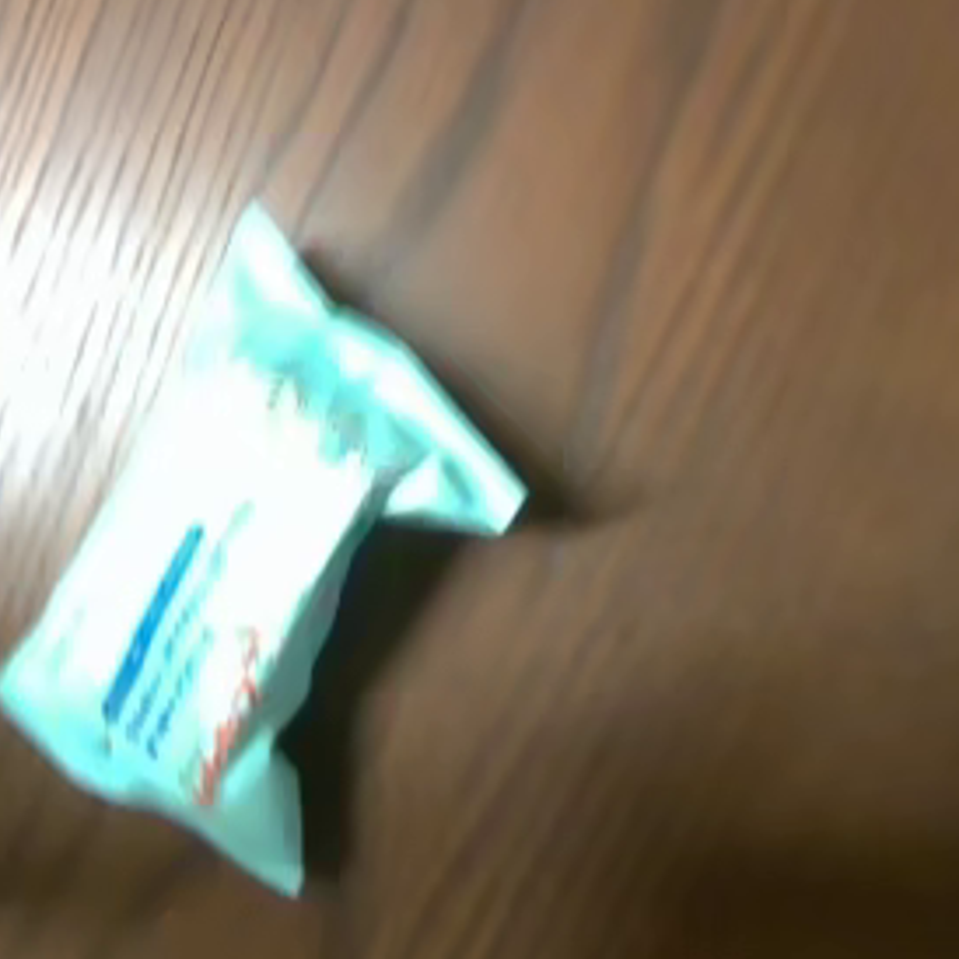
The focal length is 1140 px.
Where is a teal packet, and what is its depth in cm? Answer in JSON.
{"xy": [239, 554], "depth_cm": 22.2}
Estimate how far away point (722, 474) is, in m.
0.248
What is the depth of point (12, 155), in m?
0.273
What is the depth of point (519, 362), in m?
0.255
